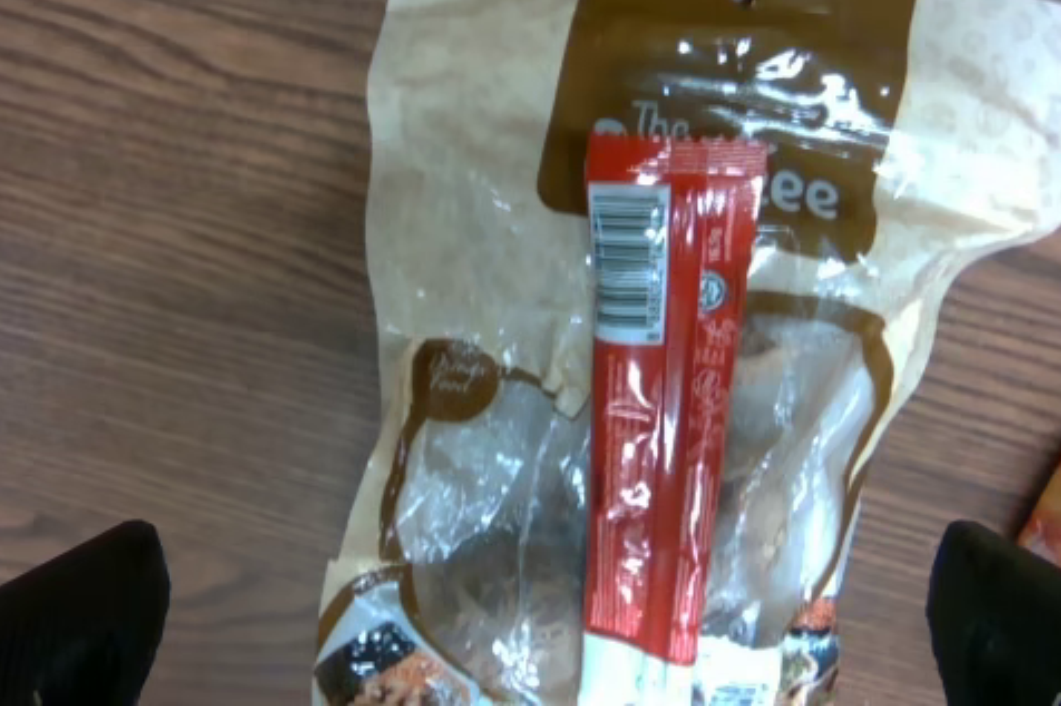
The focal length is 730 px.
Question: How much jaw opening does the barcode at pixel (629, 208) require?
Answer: 1.4 centimeters

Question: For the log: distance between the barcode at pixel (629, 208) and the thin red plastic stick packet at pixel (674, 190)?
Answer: 0.9 centimeters

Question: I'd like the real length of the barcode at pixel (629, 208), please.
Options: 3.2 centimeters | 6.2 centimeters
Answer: 3.2 centimeters

